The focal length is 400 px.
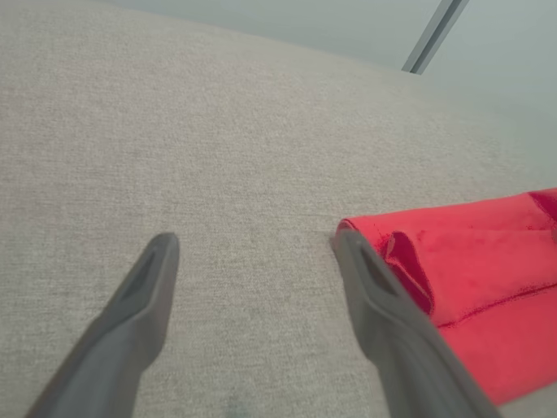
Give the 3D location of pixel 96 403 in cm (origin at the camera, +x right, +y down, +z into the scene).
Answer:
(-2.8, 3.0, 5.9)

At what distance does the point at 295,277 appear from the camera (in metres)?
0.20

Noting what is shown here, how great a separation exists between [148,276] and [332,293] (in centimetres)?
13.3

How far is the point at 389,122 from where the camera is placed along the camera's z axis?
0.36 meters

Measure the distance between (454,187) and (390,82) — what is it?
7.48 inches

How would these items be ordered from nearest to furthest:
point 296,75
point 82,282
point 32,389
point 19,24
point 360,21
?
point 32,389 < point 82,282 < point 19,24 < point 296,75 < point 360,21

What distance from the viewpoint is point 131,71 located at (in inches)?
10.86

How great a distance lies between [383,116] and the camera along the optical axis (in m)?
0.37

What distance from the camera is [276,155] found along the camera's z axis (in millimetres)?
261

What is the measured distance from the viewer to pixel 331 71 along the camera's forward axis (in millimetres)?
417

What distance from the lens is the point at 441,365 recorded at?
0.07 meters

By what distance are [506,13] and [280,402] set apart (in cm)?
100.9

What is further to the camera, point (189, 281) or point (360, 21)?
point (360, 21)

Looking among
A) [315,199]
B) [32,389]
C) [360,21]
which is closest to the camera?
[32,389]

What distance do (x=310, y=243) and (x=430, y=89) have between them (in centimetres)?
36.0

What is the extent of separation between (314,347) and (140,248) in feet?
0.30

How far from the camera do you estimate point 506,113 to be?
1.770 ft

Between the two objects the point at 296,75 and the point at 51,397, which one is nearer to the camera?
the point at 51,397

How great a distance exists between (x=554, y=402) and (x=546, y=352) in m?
0.03

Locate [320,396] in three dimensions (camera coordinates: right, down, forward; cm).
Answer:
(1.8, 8.0, 16.9)

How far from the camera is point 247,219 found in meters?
0.21

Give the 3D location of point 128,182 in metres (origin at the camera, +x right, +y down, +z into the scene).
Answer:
(-0.077, -0.013, 0.200)

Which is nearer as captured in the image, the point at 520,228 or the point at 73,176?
the point at 73,176
